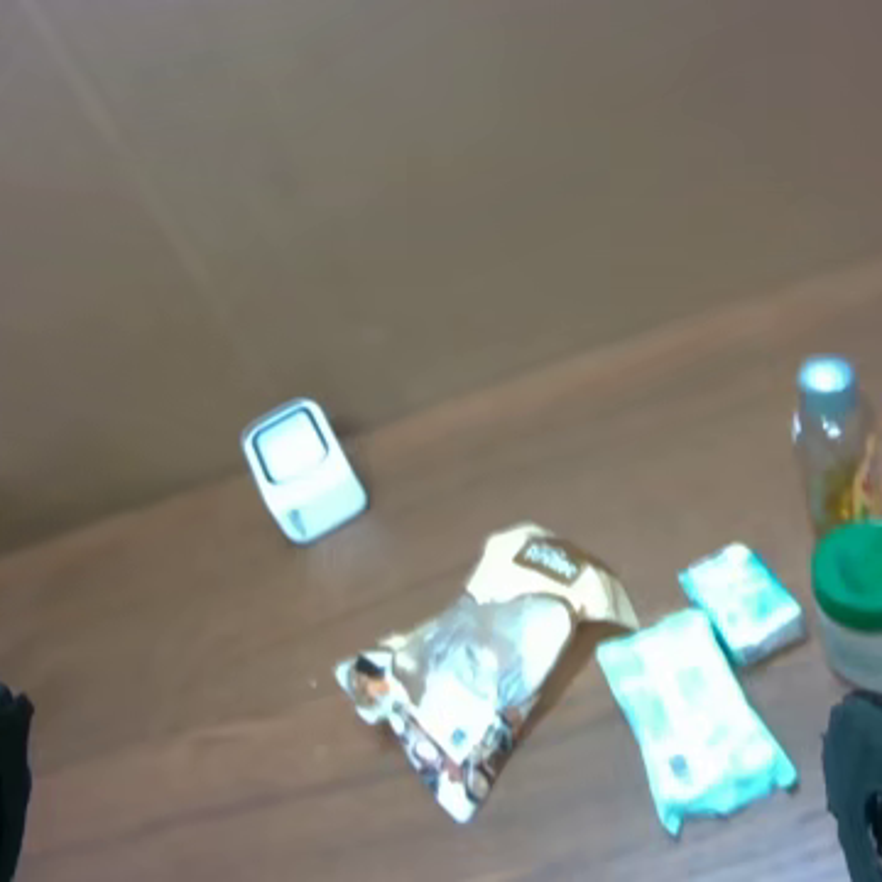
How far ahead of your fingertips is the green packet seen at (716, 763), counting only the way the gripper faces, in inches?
For the fingertips to be even with the green packet seen at (716, 763), the arm must advance 10.5 in.
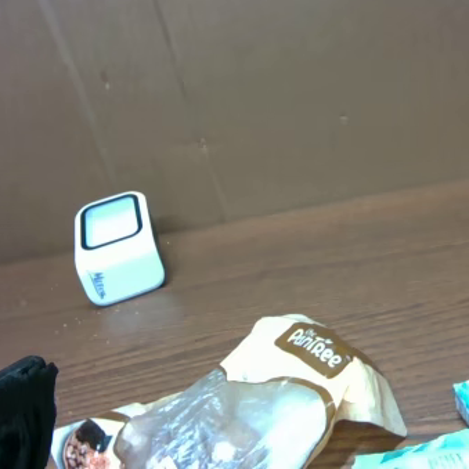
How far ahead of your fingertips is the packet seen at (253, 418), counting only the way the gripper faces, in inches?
For the fingertips to be even with the packet seen at (253, 418), the arm must advance 5.3 in.
